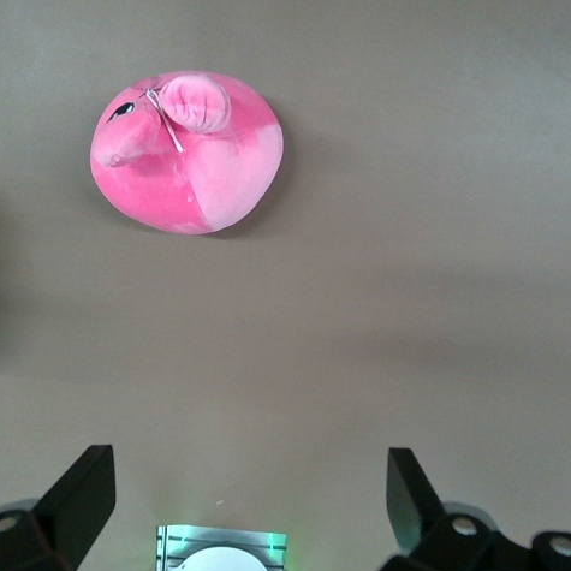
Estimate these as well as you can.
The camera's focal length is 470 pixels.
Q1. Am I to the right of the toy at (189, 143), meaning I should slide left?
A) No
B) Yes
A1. B

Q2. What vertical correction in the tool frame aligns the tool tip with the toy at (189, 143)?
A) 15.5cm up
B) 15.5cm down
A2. A

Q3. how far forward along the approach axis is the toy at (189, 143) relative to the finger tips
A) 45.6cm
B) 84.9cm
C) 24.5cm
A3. C

